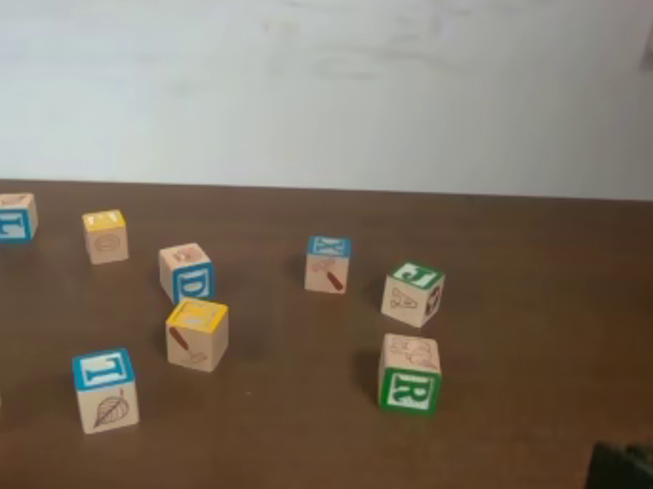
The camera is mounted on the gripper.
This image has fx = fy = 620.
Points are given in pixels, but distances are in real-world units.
Q1. How far apart, point to point, are the spot at pixel <134, 434> and the spot at pixel <356, 478>?
A1. The spot at pixel <134, 434> and the spot at pixel <356, 478> are 11.9 centimeters apart.

Q2. What is the depth value of the spot at pixel <379, 210>?
A2. From the viewpoint of this photo, the spot at pixel <379, 210> is 58.6 centimeters away.

Q3. From the camera, how far is the spot at pixel <18, 406>?
A3. The spot at pixel <18, 406> sits 32.6 centimeters from the camera.

Q4. The spot at pixel <368, 375> is how far from the camera?
A4. The distance between the camera and the spot at pixel <368, 375> comes out to 38.0 centimeters.

Q5. Estimate depth: the spot at pixel <356, 478>.
A5. The camera sees the spot at pixel <356, 478> at a depth of 31.2 centimeters.

